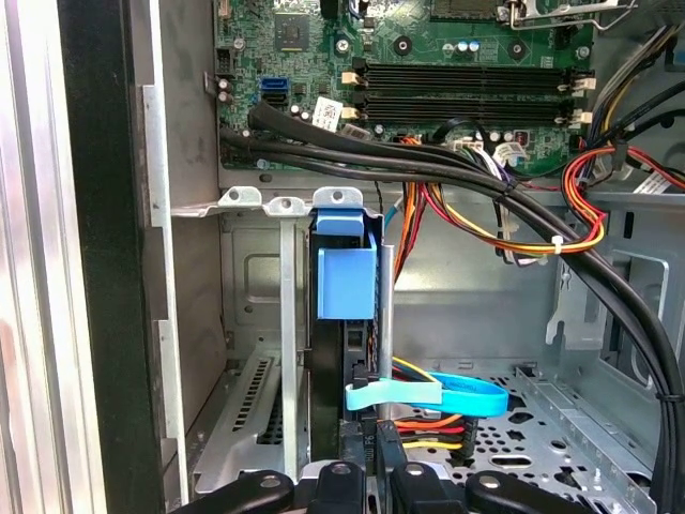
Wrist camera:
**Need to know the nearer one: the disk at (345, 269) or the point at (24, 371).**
disk at (345, 269)

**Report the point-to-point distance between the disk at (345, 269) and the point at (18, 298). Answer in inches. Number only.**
11.4

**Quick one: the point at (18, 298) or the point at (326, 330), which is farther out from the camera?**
point at (18, 298)

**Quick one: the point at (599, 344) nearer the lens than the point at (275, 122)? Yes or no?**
No.

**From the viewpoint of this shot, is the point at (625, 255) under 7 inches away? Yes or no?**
No.

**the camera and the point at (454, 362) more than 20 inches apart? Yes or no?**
No.

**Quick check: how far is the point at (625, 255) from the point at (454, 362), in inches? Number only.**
5.5

